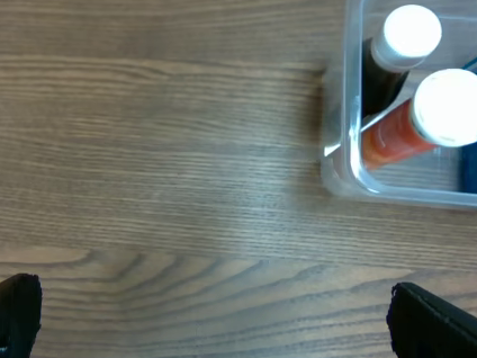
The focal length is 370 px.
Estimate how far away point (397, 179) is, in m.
0.289
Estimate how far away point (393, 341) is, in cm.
9.4
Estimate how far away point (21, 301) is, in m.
0.087
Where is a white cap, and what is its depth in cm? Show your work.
Location: (406, 41)
Edges: (386, 19), (425, 58)
Apparent span = √((425 - 386)² + (58 - 19)²) = 55 px
Real span ≈ 2.8 cm
Distance from the camera = focal length × real span / apparent span = 370 × 2.8 / 55 = 18.8 cm
